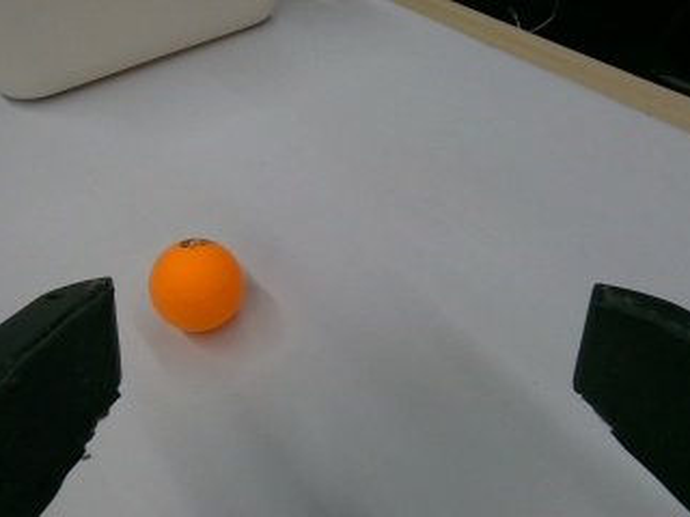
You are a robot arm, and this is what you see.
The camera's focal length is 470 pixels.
The orange ball @ (197, 274) has a width of 4 centimeters.
Measured from the camera, the orange ball @ (197, 274) is 19 centimeters away.
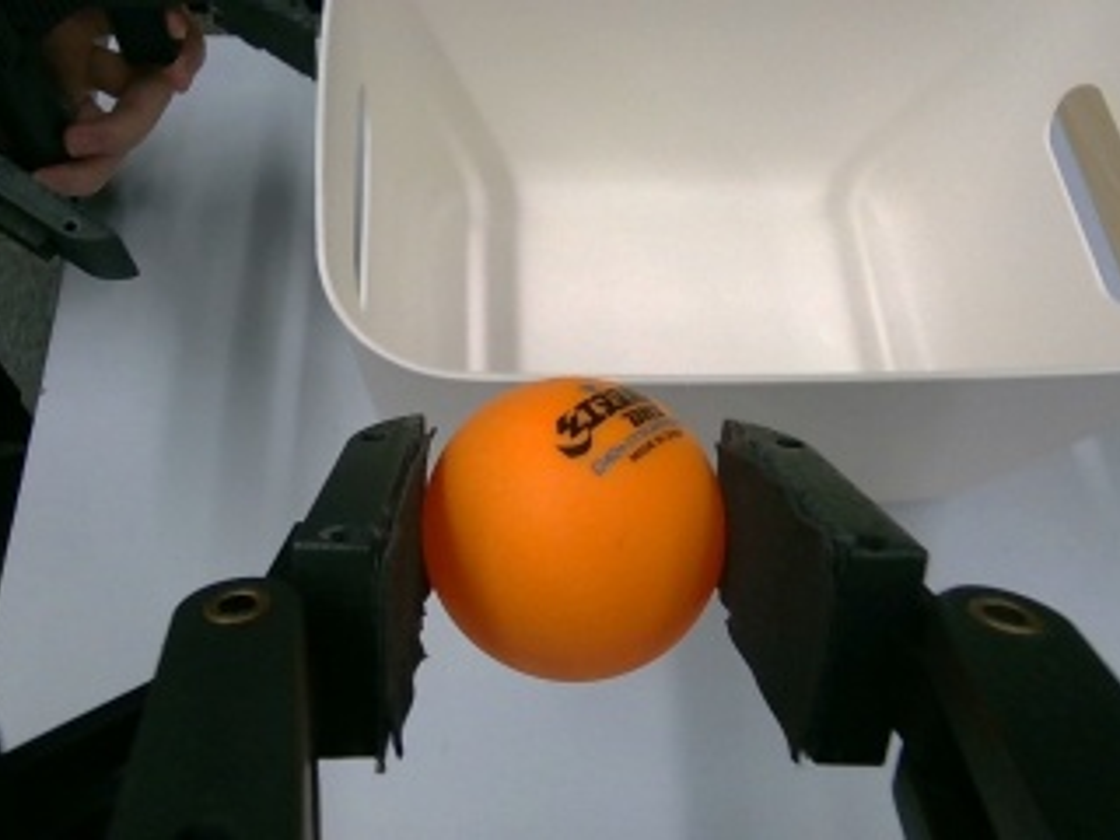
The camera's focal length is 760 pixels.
Measured from the camera, the orange ball @ (572, 495) is 7 centimeters away.
